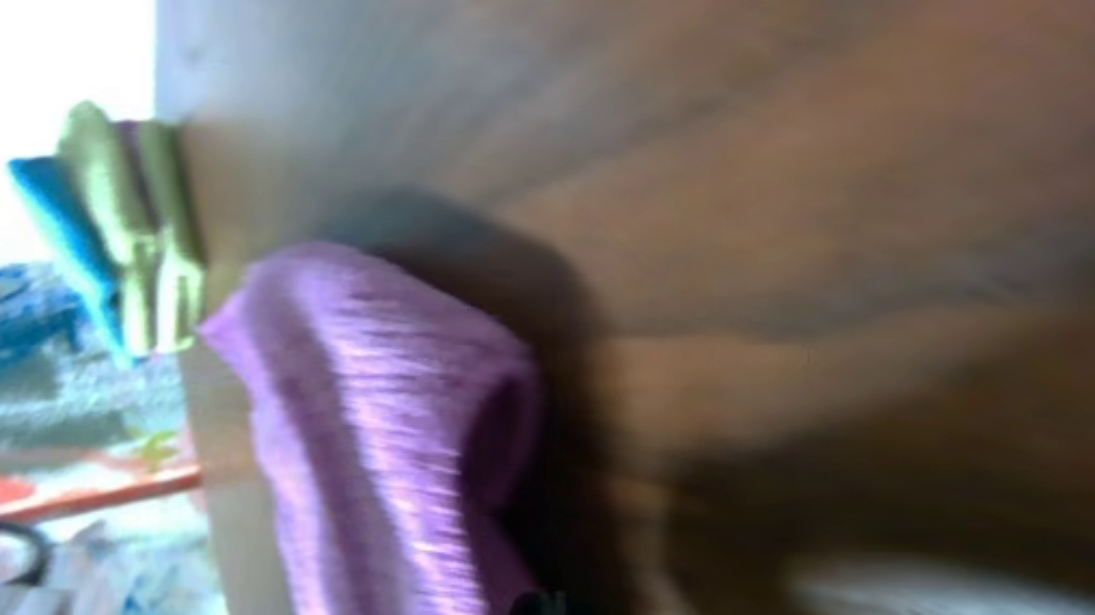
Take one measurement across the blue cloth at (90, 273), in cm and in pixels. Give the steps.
Real size ≈ 14.3 cm
Opposite edges: (32, 157), (125, 342)
Size in the image = √((125 - 32)² + (342 - 157)²) = 207 px
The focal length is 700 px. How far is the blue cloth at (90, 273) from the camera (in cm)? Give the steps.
Depth = focal length × real size / size in the image = 700 × 14.3 / 207 = 48.4 cm
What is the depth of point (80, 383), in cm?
107.6
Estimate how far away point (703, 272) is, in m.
0.084
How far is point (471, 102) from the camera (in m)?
0.124
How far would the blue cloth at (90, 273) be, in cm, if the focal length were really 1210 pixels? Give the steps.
Depth = focal length × real size / size in the image = 1210 × 14.3 / 207 = 83.6 cm
